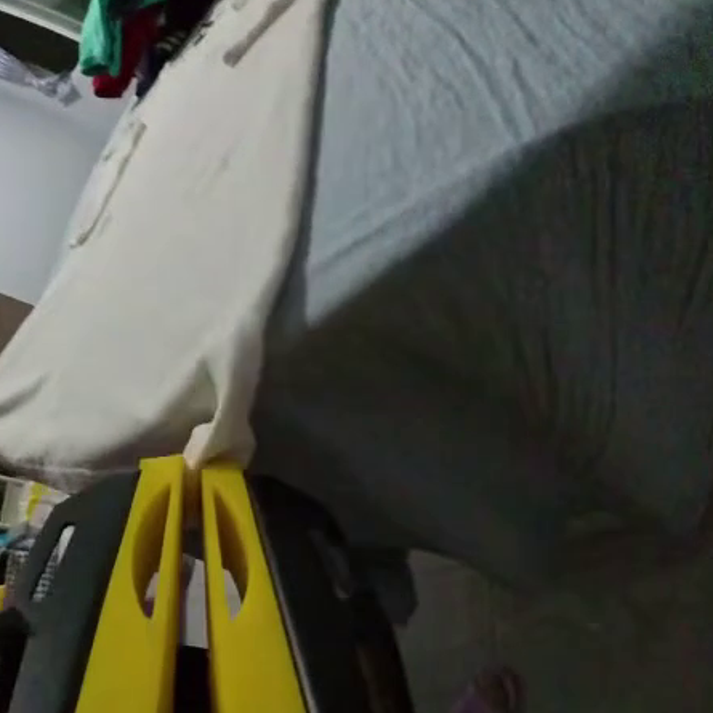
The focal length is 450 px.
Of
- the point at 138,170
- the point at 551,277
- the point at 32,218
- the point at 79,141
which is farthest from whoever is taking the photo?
the point at 79,141

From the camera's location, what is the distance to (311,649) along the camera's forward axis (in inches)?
2.50

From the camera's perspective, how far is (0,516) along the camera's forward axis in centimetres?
160.1

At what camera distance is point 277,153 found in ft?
0.859

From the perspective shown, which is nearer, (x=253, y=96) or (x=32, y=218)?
(x=253, y=96)

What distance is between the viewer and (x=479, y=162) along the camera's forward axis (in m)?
0.166

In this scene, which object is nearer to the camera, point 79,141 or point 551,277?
point 551,277

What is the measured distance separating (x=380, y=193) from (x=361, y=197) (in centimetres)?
1.1

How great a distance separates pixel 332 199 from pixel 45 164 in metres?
4.464

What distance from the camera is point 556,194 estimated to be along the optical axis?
6.36 inches

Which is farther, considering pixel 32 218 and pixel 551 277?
pixel 32 218

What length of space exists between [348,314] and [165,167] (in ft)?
1.244

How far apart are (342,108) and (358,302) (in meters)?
0.136

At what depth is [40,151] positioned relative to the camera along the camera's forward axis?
10.993ft

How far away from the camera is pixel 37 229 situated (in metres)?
2.981

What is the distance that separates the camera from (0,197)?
2.844 m

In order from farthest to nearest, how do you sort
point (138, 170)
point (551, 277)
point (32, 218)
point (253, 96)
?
point (32, 218), point (138, 170), point (253, 96), point (551, 277)

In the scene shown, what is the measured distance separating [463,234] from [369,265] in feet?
0.124

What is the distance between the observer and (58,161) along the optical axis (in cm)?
345.2

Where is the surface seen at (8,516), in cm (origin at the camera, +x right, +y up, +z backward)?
(-165.2, -70.5, -158.7)

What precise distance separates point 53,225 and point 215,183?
3.756 m

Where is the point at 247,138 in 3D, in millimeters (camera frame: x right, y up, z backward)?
(-67, 161, -311)

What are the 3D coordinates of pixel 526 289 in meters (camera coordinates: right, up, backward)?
(0.072, 0.030, -0.192)
